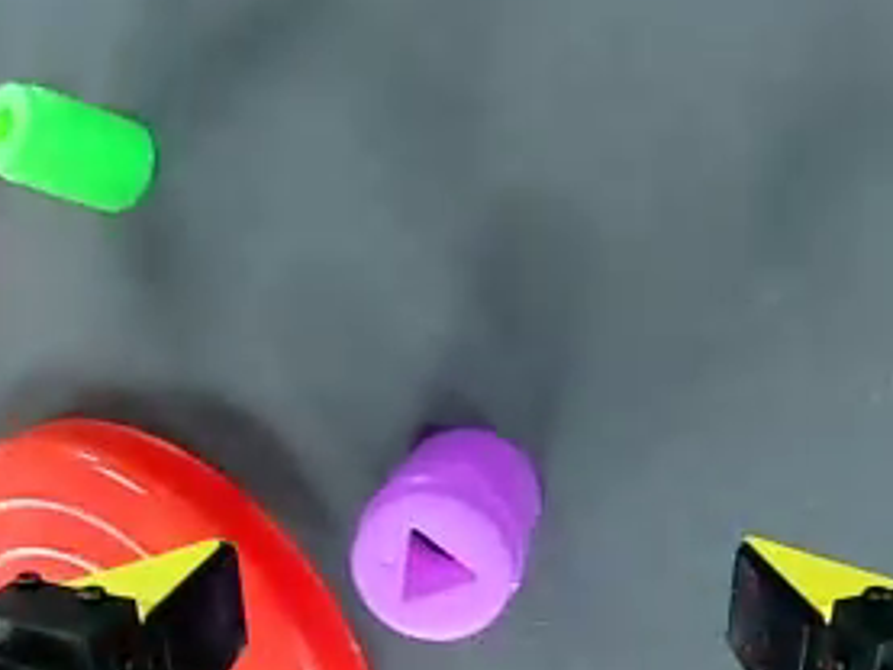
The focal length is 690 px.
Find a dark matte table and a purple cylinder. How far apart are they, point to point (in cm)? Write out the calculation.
Dark matte table: pixel (807, 46), depth ≈ 16.1 cm
Purple cylinder: pixel (446, 536), depth ≈ 12.2 cm
Gap in the image plane ≈ 14.6 cm
Depth gap = 16.1 - 12.2 = 3.9 cm
Total distance = sqrt(gap in the image plane^2 + depth gap^2) = sqrt(14.6^2 + 3.9^2) = 15.1 cm
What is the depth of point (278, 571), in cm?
16.5
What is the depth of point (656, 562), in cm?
16.4
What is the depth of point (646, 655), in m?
0.164
